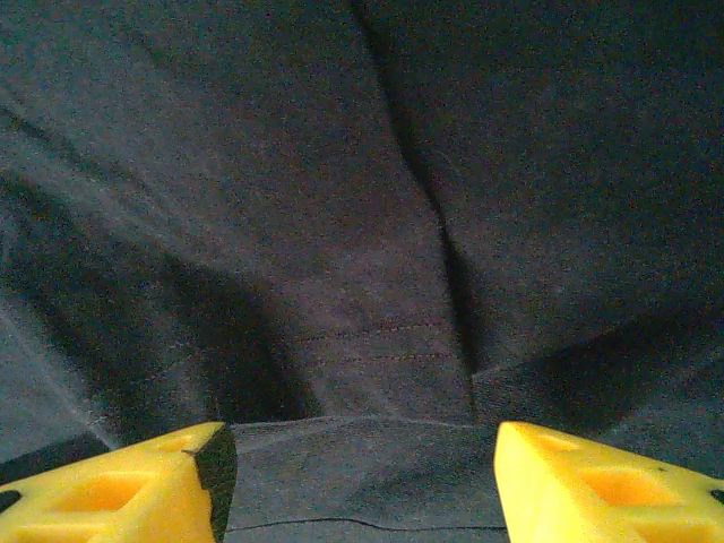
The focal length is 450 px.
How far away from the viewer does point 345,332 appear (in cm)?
12.2

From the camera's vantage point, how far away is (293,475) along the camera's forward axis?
6.40 inches

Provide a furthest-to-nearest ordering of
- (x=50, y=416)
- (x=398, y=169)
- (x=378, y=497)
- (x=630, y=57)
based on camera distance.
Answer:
(x=50, y=416), (x=378, y=497), (x=398, y=169), (x=630, y=57)

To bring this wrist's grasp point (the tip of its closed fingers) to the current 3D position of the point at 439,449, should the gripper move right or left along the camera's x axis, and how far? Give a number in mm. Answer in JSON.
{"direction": "right", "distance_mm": 22}

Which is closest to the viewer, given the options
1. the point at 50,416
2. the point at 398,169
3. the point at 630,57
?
the point at 630,57

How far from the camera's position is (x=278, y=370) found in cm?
13.1

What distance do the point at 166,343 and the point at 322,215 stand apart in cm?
6.5

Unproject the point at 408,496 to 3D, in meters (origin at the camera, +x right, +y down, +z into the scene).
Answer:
(0.015, 0.071, 0.142)

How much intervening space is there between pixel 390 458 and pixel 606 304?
0.266 ft

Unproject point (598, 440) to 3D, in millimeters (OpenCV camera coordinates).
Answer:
(57, 39, 106)

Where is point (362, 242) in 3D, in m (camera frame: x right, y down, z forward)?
(0.000, -0.008, 0.109)

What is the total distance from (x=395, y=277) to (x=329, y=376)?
0.121ft

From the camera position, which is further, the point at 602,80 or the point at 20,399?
the point at 20,399

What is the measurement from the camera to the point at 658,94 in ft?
0.241

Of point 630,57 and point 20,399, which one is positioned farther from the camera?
point 20,399

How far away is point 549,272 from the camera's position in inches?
3.68

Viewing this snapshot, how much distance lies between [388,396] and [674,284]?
0.071 meters

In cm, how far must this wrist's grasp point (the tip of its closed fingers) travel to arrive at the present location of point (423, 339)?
3.0

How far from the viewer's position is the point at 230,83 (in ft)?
0.341

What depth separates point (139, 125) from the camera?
11.9cm

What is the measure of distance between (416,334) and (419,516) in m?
0.073

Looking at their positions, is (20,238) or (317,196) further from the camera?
(20,238)

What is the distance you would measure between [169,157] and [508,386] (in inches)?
4.21

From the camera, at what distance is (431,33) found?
0.272ft

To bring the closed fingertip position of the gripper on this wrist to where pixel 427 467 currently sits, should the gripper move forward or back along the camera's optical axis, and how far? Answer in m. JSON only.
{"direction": "forward", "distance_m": 0.040}

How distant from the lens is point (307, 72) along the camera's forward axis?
9.6 cm

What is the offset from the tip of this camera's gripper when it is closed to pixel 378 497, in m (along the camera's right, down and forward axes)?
(0.005, 0.039, 0.055)
